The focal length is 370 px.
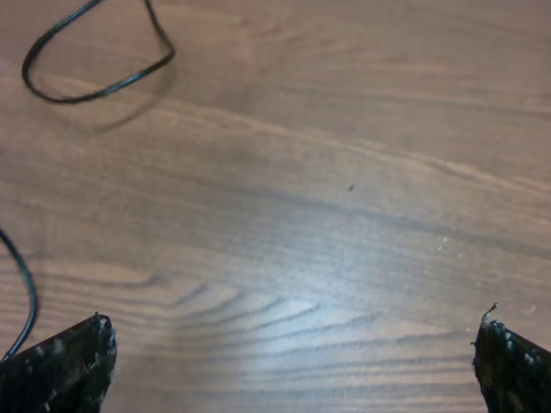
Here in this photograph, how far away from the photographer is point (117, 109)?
35.0 centimetres

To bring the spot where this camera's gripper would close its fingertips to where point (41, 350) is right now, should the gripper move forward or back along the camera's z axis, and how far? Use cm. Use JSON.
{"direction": "back", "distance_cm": 2.1}

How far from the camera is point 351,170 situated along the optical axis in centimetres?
34.9

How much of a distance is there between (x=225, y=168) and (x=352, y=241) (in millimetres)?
131

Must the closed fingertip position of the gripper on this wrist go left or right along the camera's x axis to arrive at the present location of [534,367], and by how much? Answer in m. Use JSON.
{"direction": "right", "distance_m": 0.045}

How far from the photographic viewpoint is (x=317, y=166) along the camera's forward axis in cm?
34.8

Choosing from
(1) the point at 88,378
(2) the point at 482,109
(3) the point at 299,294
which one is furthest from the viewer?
(2) the point at 482,109

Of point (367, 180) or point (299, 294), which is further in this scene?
point (367, 180)

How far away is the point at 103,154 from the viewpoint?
0.334 m

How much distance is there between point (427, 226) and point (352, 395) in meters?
0.160

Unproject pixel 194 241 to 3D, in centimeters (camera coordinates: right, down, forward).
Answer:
(-6.6, 2.9, 31.5)

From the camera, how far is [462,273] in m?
0.324

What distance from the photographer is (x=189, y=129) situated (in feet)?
1.146

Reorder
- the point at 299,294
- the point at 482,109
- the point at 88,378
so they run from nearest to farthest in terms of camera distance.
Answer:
the point at 88,378, the point at 299,294, the point at 482,109

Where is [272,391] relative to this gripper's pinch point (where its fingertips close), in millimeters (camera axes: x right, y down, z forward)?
(-7, 106, 185)

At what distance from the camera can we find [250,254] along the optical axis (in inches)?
12.37

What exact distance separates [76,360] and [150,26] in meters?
0.382

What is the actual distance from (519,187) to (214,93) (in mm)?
319

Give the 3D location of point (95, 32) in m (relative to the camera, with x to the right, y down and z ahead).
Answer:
(-0.176, -0.171, 0.378)

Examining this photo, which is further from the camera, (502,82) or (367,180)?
(502,82)

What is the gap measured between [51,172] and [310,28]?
0.963 ft

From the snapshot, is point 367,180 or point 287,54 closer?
point 367,180

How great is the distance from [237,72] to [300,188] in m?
0.138

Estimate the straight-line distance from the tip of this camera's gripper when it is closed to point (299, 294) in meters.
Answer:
0.215

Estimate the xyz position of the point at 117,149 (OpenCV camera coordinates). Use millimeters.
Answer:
(-138, -50, 337)

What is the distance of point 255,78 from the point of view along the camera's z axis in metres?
0.376

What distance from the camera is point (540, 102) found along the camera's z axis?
0.401 meters
